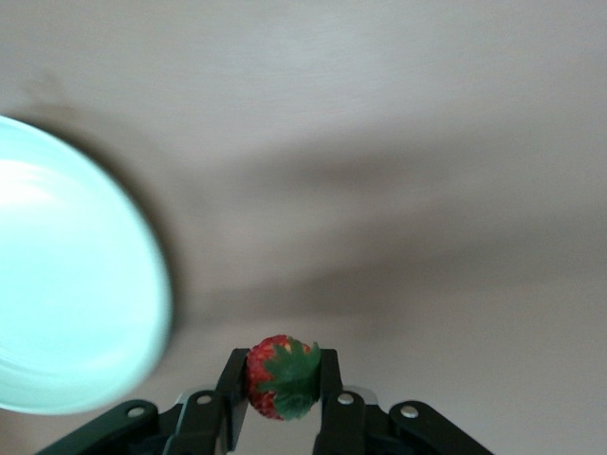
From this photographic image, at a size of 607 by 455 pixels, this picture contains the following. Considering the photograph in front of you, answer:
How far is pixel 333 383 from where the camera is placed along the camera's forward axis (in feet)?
0.43

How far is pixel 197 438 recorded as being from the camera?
90 mm

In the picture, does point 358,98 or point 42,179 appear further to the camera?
point 42,179

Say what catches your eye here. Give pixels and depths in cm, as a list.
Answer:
- strawberry [281, 375]: 13.6 cm

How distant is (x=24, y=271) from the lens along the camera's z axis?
242 mm

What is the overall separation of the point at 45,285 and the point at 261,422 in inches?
7.01

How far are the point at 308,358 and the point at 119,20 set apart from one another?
0.20m

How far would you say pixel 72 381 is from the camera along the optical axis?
257 millimetres

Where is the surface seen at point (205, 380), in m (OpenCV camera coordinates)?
(-0.073, 0.108, 0.264)

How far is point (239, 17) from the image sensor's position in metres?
0.19

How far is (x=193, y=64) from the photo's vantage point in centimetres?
20.2

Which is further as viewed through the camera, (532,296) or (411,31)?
(532,296)

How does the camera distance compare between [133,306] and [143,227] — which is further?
[133,306]

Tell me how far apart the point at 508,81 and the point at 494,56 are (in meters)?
0.01

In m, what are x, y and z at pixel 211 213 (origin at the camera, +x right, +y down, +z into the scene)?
(-0.058, -0.011, 0.227)

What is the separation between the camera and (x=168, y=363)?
10.34 inches

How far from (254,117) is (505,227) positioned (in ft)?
0.52

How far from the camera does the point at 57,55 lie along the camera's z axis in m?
0.21
